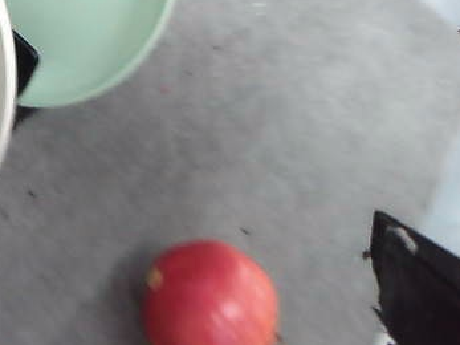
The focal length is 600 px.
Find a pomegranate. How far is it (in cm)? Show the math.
Position in the image: (211, 311)
Edges: (141, 312), (277, 312)
Apparent span = 277 - 141 = 136 px
Actual span ≈ 8.3 cm
Depth = focal length × actual span / apparent span = 600 × 8.3 / 136 = 36.6 cm
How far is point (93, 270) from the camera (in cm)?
40.3
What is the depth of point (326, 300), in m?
0.472
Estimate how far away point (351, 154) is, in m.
0.587
